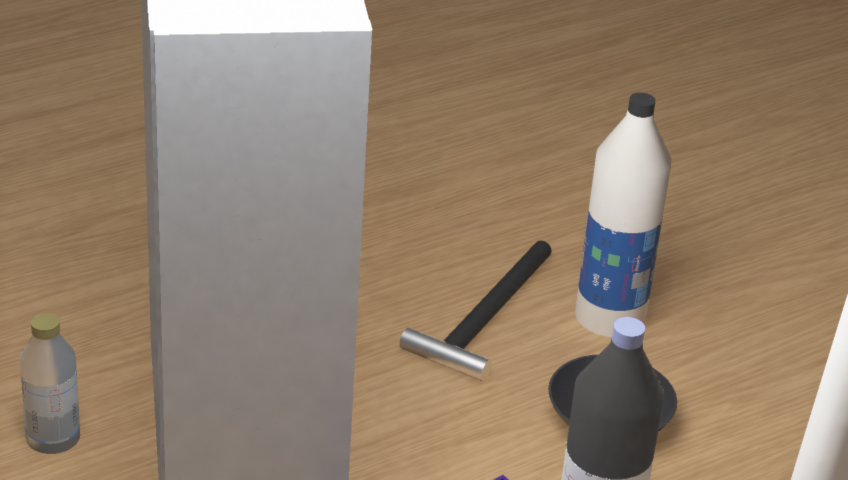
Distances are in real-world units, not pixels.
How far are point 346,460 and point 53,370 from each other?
35.1 centimetres

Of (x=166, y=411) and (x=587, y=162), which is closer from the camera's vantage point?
(x=166, y=411)

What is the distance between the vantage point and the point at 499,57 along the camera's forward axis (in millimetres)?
2833

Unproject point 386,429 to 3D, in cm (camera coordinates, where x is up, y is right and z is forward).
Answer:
(-21.4, -4.2, 211.6)

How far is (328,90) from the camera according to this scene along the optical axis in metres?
1.607

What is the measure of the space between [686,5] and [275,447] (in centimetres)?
143.0

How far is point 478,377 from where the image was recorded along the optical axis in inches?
86.12

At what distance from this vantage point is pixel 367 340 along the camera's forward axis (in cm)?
224.7

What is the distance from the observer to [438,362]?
7.248ft

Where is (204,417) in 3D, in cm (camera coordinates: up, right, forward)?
(-17.0, -21.1, 179.7)

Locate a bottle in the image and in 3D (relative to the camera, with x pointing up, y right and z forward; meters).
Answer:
[615,411], at (-0.165, 0.184, 1.795)

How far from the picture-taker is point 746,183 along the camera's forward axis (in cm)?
258.6

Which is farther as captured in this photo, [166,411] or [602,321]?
[602,321]

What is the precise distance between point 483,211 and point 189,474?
0.771m

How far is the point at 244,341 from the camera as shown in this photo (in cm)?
175.1

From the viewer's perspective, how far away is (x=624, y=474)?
183.8 cm

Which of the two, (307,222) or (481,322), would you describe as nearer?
(307,222)

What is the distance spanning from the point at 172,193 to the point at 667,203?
3.430ft
